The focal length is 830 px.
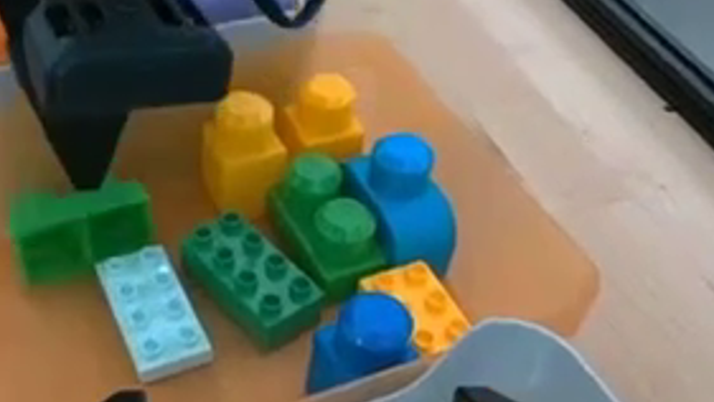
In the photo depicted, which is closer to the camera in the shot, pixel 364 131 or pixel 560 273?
pixel 560 273

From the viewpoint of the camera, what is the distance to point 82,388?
0.32 metres

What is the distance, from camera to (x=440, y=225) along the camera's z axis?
0.37 m

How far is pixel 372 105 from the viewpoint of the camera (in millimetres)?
416

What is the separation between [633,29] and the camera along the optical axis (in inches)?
21.08

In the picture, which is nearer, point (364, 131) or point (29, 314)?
point (29, 314)

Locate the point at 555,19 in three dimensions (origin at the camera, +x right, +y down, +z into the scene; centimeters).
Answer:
(12.3, -11.5, 56.9)

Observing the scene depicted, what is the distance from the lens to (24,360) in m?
0.33

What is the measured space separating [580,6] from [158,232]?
32.9cm

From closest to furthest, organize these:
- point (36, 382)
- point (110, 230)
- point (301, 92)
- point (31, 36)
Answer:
point (31, 36) < point (36, 382) < point (110, 230) < point (301, 92)

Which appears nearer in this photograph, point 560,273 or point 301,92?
point 560,273

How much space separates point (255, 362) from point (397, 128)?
139 millimetres

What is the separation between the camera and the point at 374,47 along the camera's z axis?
16.00 inches

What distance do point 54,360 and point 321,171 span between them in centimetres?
14.4

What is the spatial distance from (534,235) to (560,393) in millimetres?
81

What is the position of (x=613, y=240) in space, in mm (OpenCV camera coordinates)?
(122, 20, 425)

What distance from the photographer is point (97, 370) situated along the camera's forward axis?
0.33m

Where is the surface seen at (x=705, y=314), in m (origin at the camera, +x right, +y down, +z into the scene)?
(0.154, 0.052, 0.398)

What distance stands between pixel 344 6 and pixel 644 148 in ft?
0.67

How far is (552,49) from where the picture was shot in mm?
542

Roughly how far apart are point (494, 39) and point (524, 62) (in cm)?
2.8

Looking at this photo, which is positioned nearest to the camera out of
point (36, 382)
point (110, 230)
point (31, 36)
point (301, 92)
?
point (31, 36)

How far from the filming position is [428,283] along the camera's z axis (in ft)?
1.18
